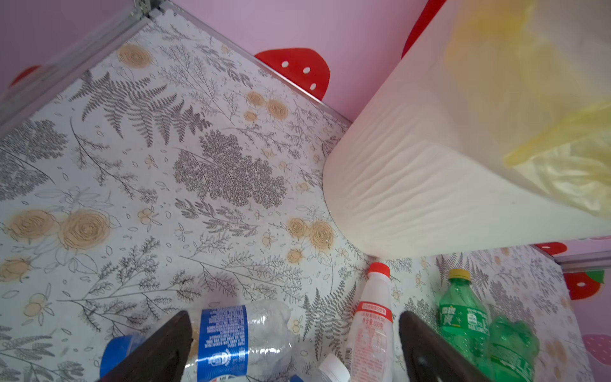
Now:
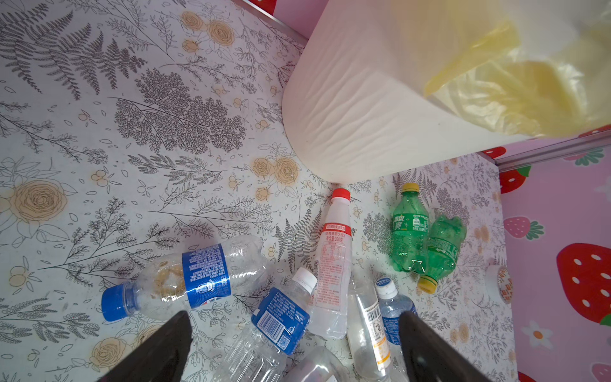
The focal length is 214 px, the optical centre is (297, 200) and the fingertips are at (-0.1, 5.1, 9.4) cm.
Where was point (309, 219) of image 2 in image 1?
[341, 293]
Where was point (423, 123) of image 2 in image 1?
[492, 200]
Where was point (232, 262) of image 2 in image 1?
[251, 330]
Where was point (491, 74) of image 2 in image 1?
[591, 150]
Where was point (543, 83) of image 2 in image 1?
out of view
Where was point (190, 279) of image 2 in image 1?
[205, 343]
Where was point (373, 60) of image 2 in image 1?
[430, 135]
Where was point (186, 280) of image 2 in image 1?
[200, 344]
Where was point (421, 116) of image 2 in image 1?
[490, 192]
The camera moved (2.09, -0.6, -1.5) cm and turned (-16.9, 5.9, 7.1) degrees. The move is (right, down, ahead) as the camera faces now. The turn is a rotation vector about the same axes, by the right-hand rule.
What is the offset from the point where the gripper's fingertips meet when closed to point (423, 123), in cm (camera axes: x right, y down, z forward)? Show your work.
Match in image 1: (492, 200)
Lens distortion: small
With the camera's turn undone = (492, 200) rotated by (16.9, -5.9, -7.1) degrees = (460, 115)
Shift in x = 460 − 423 = 37 px
Pixels from centre = 460 − 297 = 163 px
Depth = (focal length × move right − pixels from centre × move ahead) / shift = (214 × 2.09 − 163 × (-1.5)) / 37 = (447.26 − (-244.5)) / 37 = 691.76 / 37 = 18.7 cm
Right of the camera ≈ 11.1 cm
Down from the camera ≈ -6.3 cm
From the fingertips = (right, down, depth) − fingertips = (11.1, -6.3, 18.7) − (-0.1, 5.1, 9.4) = (11.2, -11.4, 9.3) cm
Is that point where the fingertips would close? no
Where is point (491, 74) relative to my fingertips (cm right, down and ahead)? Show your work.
Match in image 1: (591, 150)
Lens distortion: small
With the camera's turn undone = (591, 150) rotated by (16.9, -5.9, -7.1) degrees = (557, 51)
Shift in x = 557 − 491 = 66 px
Pixels from centre = 557 − 297 = 260 px
Depth = (focal length × move right − pixels from centre × move ahead) / shift = (214 × 2.09 − 260 × (-1.5)) / 66 = (447.26 − (-390)) / 66 = 837.26 / 66 = 12.7 cm
Right of the camera ≈ 11.6 cm
Down from the camera ≈ -7.0 cm
From the fingertips = (right, down, depth) − fingertips = (11.6, -7.0, 12.7) − (-0.1, 5.1, 9.4) = (11.7, -12.1, 3.3) cm
Is that point where the fingertips would close? no
